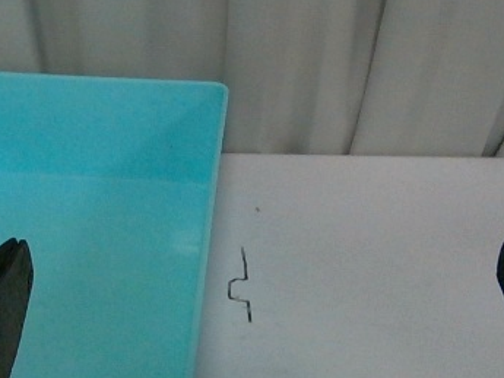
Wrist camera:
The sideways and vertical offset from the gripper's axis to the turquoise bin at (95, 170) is 0.106 m left and 0.233 m down.
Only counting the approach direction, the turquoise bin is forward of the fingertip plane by 0.357 m.
